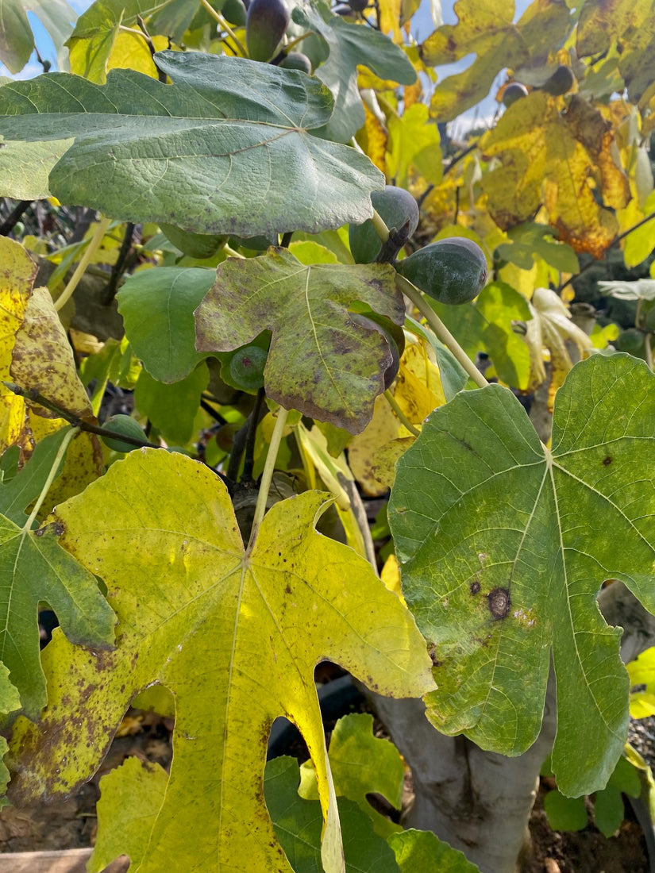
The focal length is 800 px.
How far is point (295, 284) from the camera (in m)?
0.387
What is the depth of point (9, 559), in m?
0.390
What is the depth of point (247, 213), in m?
0.327
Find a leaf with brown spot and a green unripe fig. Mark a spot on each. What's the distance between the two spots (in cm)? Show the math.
Leaf with brown spot: pixel (306, 331), depth ≈ 36.2 cm
Green unripe fig: pixel (447, 270), depth ≈ 39.7 cm
Gap across the image ≈ 7.7 cm
Depth gap = 39.7 - 36.2 = 3.5 cm
Distance = √(gap across the image² + depth gap²) = √(7.7² + 3.5²) = 8.5 cm
